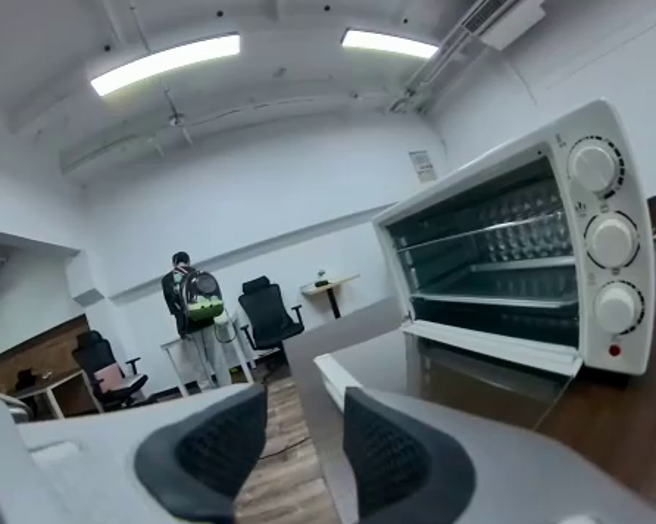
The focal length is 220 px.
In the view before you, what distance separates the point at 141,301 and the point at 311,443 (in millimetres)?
2470

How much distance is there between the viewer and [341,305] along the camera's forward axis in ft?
9.536

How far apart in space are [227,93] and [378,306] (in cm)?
292.2

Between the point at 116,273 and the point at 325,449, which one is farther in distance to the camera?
the point at 116,273

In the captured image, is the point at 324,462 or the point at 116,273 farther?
the point at 116,273

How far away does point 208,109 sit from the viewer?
2148mm

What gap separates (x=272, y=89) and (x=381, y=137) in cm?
178.1

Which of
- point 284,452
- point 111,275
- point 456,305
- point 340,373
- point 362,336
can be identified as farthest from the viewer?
point 111,275

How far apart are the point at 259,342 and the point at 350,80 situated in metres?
3.633

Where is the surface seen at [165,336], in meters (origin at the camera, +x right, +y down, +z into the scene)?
(-1.943, 0.874, 2.159)

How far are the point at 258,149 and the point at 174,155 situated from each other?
110.8 centimetres

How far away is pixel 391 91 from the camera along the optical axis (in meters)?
2.945

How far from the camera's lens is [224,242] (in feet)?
8.091

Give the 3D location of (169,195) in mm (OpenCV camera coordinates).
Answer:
(-1925, -863, 2303)

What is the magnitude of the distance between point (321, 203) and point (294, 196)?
35.8 centimetres

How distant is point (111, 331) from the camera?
6.098 ft

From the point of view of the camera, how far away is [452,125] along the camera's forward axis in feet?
10.956

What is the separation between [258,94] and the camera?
2.345m

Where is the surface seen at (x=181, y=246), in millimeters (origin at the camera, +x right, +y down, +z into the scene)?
(-1725, -207, 2304)

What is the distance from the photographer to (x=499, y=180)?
23.3cm

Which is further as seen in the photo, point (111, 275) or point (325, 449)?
point (111, 275)

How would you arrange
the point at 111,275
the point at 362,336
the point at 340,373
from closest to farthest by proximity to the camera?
the point at 340,373
the point at 362,336
the point at 111,275

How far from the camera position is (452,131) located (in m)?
3.387
